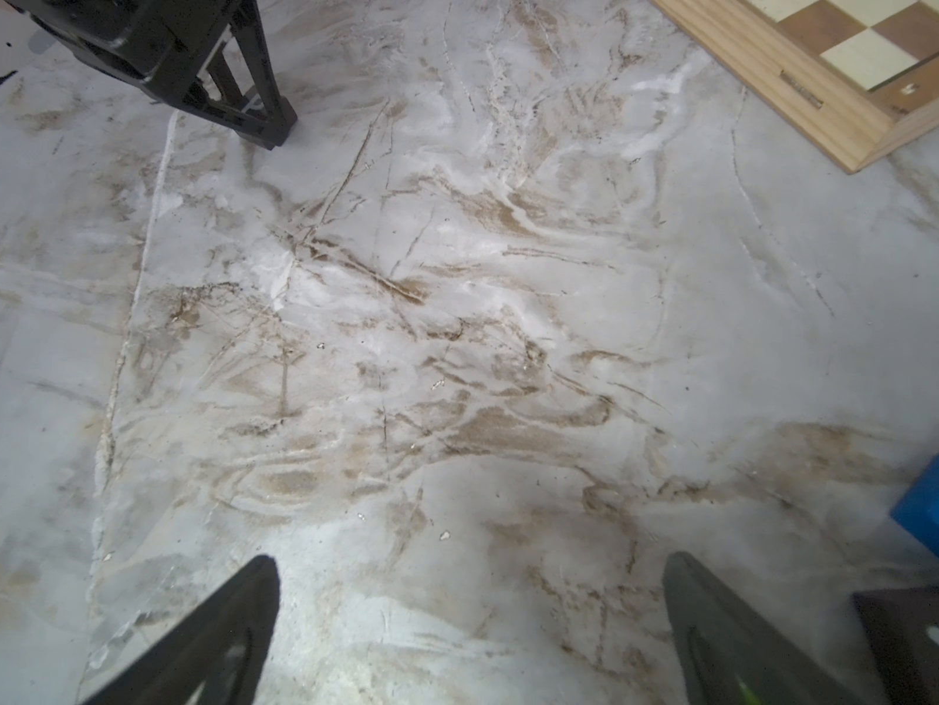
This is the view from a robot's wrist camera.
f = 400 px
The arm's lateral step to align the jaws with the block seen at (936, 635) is 0.135 m to the right.
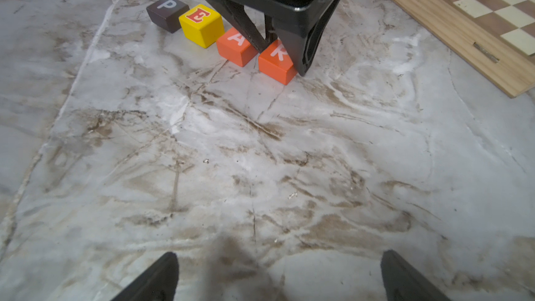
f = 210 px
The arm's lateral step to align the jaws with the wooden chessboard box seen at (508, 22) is 0.201 m to the right.
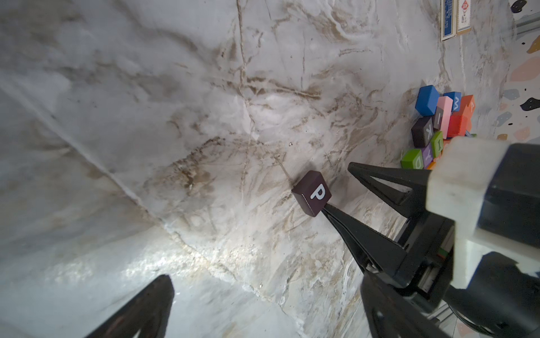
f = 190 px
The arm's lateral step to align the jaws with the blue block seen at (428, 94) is 0.227 m to the right.
